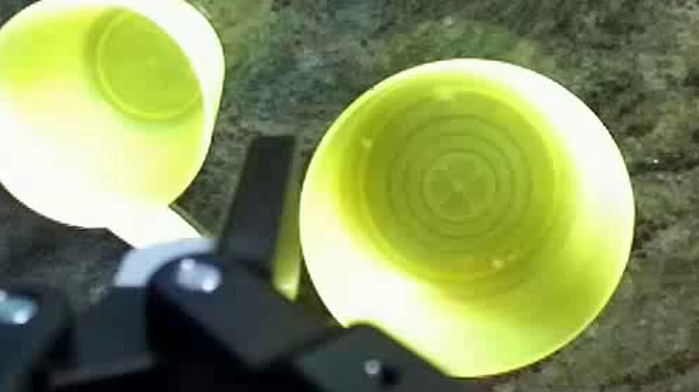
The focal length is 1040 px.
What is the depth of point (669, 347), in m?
0.431
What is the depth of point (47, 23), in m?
0.348
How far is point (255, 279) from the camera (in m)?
0.116
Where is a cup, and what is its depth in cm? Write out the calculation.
Location: (469, 207)
Edges: (322, 143), (618, 281)
Apparent span = sqrt((618 - 322)^2 + (281 - 143)^2) = 327 px
Physical span ≈ 11.8 cm
Distance from the camera = focal length * physical span / apparent span = 1040 * 11.8 / 327 = 37.5 cm
